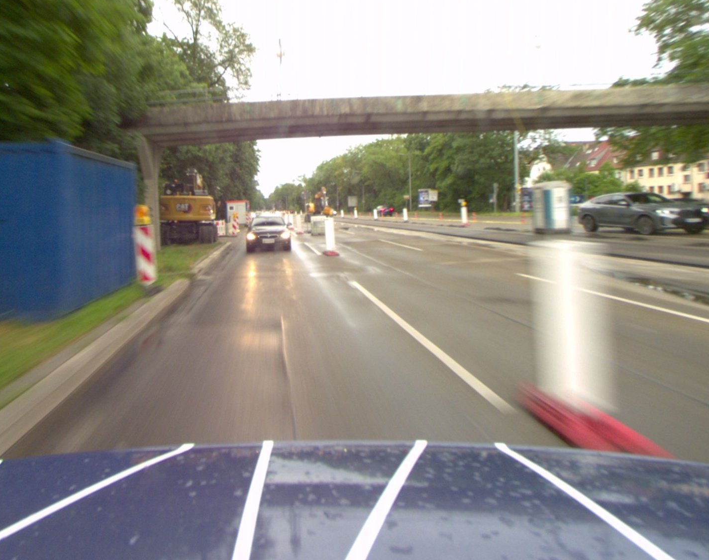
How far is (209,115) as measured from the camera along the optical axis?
51.3ft

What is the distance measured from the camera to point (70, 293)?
555cm

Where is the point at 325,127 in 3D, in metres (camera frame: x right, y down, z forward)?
(-1.15, -5.86, 16.92)

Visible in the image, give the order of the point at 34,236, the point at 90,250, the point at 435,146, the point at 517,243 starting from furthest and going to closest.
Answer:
the point at 435,146 → the point at 517,243 → the point at 90,250 → the point at 34,236

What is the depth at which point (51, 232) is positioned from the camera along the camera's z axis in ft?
16.5

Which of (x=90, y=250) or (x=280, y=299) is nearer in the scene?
(x=90, y=250)

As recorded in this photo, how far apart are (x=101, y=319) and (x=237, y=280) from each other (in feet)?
16.4

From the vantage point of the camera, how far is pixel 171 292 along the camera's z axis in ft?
28.1

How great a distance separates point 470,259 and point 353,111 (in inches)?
284

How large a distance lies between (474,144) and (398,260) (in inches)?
1908

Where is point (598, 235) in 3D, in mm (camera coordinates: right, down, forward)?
(8873, -1811, 18965)

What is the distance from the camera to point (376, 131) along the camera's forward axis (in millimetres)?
18812

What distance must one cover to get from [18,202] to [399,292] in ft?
21.7

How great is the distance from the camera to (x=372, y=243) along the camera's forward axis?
66.7ft

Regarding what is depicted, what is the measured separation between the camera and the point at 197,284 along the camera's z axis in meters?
10.2

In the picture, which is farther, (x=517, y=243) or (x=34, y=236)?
(x=517, y=243)

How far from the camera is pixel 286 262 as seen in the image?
47.6 feet

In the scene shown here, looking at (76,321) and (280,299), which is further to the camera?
(280,299)

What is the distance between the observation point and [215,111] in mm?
15667

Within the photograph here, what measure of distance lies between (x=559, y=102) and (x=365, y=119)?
744 cm

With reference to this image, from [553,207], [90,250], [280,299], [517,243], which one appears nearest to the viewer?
[90,250]

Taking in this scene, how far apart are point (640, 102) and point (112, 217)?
65.4ft

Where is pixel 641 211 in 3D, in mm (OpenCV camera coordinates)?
(10861, -2836, 19904)
